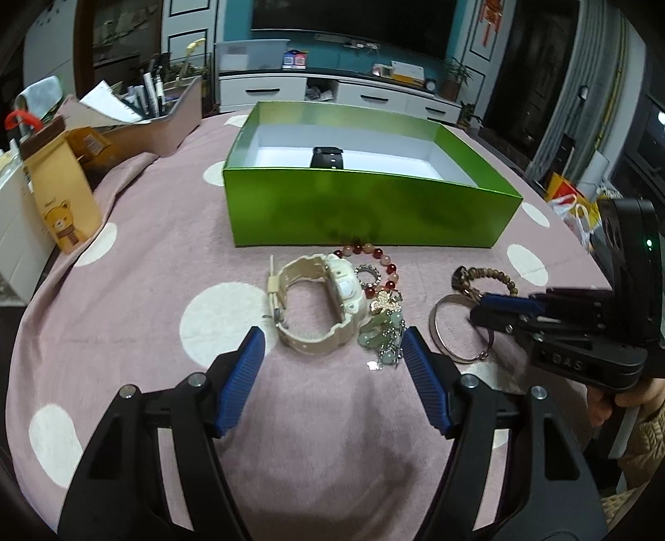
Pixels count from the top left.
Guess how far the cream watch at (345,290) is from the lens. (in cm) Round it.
14 centimetres
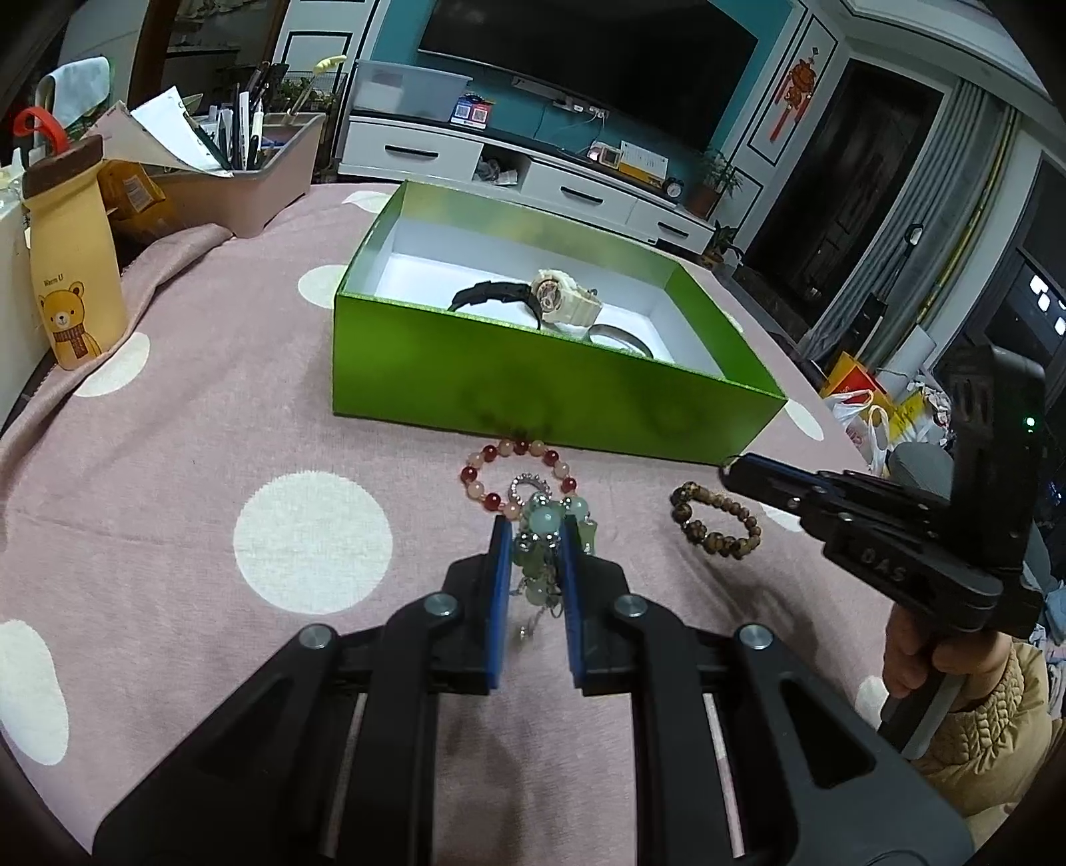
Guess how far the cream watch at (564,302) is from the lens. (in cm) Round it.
31 centimetres
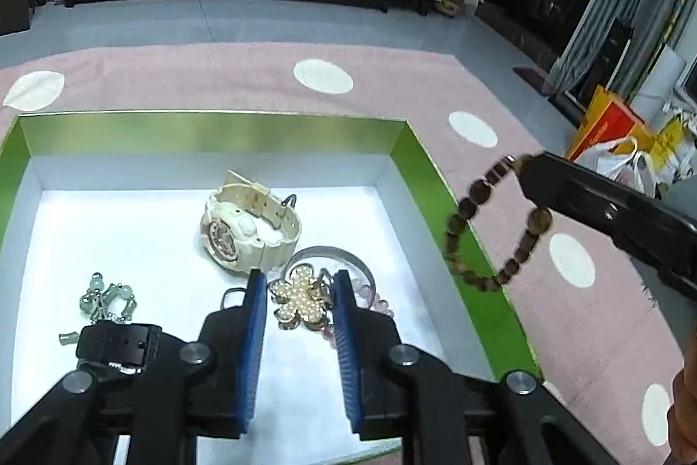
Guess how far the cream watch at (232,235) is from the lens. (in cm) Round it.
22 centimetres
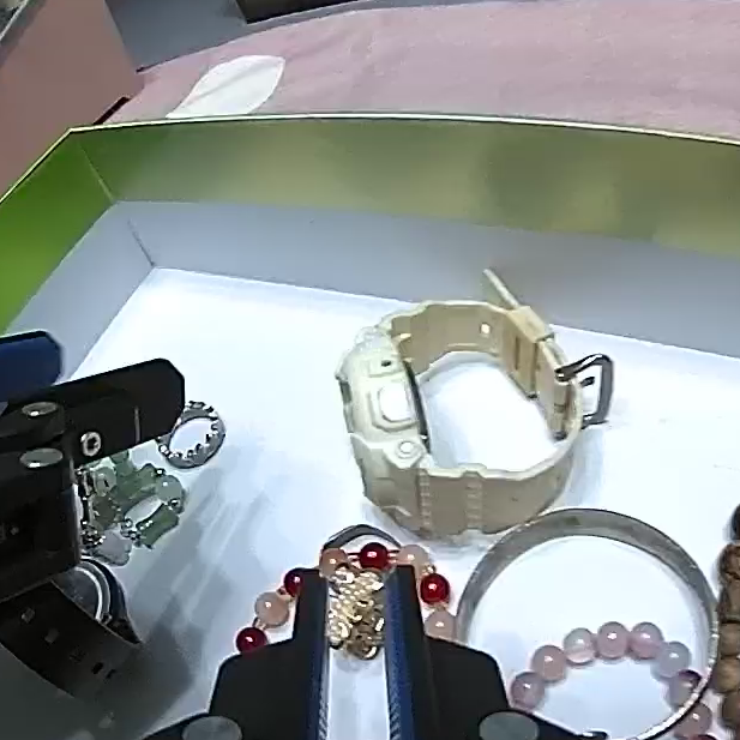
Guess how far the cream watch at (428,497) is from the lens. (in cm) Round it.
17 centimetres
